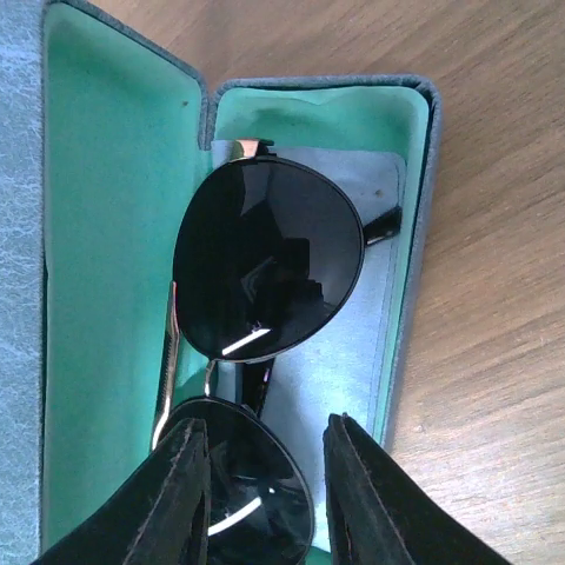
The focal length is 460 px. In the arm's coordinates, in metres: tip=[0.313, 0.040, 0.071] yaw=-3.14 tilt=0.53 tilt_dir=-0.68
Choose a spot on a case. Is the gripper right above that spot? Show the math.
Case: pixel (99, 126)
Going straight down, the gripper lands at: (340, 366)
Offset right in the image ≈ -0.046 m
Offset up in the image ≈ 0.069 m
Image right, in the arm's axes = (cos(yaw), sin(yaw)) = (cos(-3.14), sin(-3.14)) = (-1.000, -0.002)
Image up, in the arm's axes = (-sin(yaw), cos(yaw)) = (0.002, -1.000)
Move = offset right × image right + offset up × image up = -0.046 × (-1.000, -0.002) + 0.069 × (0.002, -1.000) = (0.046, -0.069) m
Goal = tip + move = (0.313, 0.040) + (0.046, -0.069) = (0.359, -0.029) m
Distance to move = √(0.046² + (-0.069)²) = 0.083 m
Lined up (within 0.02 m)? 0.083 ≥ 0.02, so no
